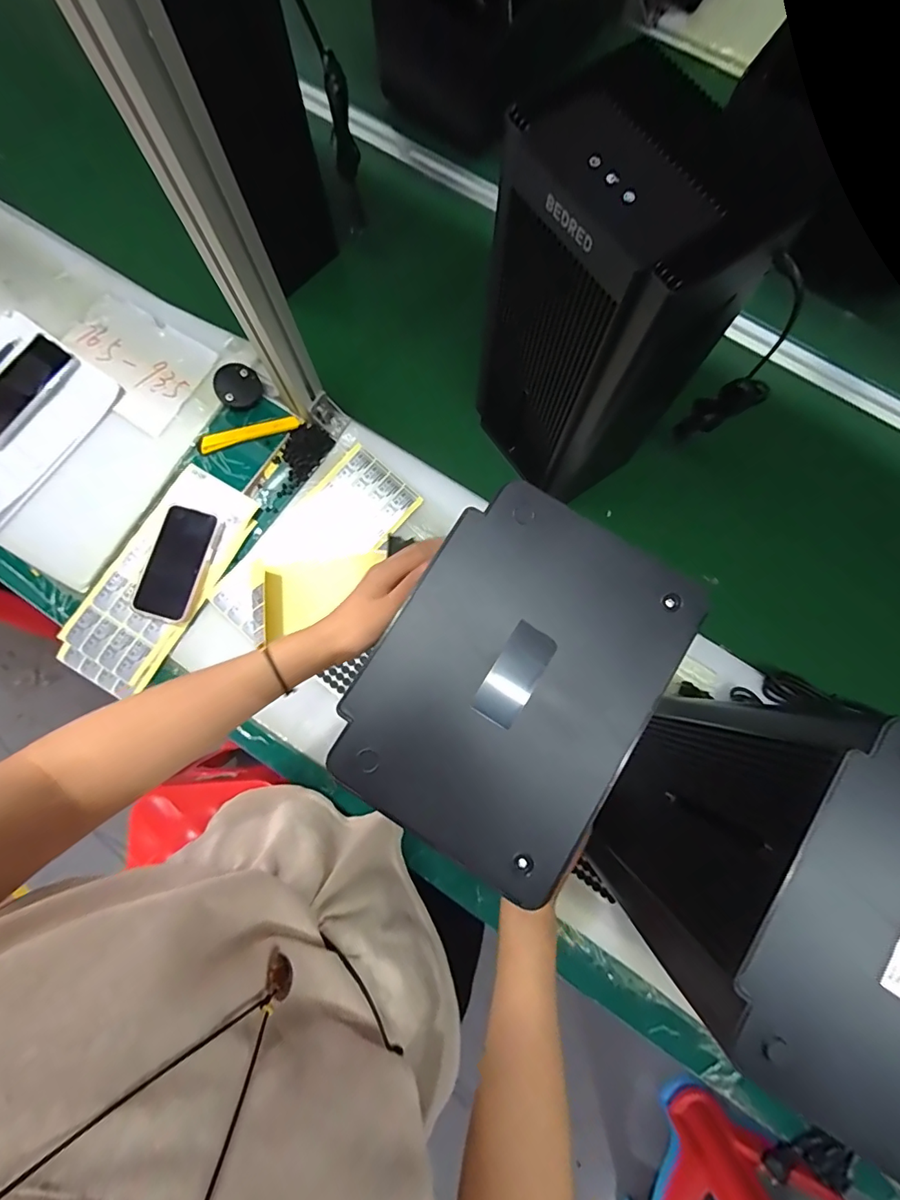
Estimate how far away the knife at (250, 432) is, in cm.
65.6
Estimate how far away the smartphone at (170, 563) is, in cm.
62.4
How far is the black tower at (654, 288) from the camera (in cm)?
49.9
